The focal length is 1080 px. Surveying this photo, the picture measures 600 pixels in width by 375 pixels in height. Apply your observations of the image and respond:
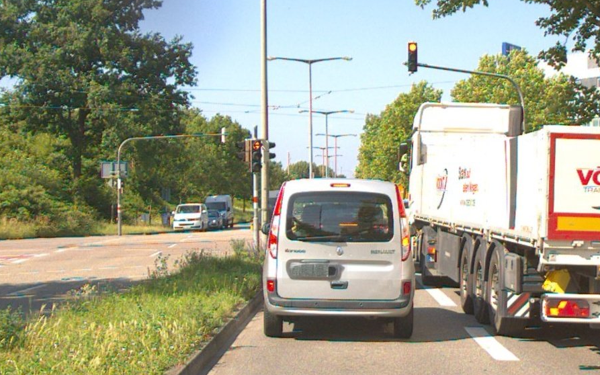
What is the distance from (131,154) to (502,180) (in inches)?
2554

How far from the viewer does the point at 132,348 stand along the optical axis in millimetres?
9552

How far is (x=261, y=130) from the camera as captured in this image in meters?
31.7

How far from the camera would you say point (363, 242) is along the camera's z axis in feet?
39.7

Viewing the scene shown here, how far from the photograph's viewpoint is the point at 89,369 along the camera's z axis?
326 inches

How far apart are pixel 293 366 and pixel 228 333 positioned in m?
2.14

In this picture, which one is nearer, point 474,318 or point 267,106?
point 474,318

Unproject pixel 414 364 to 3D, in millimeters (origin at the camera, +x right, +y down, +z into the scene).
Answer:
(1099, 1621, 10344)

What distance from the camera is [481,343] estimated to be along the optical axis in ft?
39.6

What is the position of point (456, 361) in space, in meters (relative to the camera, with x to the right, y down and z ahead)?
(1.56, 1.65, 10.71)

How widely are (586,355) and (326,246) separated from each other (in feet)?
10.00

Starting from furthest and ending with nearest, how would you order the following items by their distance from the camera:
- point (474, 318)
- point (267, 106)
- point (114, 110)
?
point (114, 110)
point (267, 106)
point (474, 318)

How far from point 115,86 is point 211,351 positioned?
231 feet

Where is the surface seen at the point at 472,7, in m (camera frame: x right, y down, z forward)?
(4.22, -4.20, 26.41)

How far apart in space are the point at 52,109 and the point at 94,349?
239ft

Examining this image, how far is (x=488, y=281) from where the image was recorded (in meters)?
14.0

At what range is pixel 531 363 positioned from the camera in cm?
1045

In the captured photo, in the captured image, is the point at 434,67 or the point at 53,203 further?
the point at 53,203

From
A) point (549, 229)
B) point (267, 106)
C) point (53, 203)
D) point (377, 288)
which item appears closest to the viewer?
point (549, 229)

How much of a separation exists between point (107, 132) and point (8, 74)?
912cm

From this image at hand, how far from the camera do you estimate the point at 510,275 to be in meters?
12.1

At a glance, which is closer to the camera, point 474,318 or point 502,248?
point 502,248

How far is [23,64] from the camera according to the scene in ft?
249
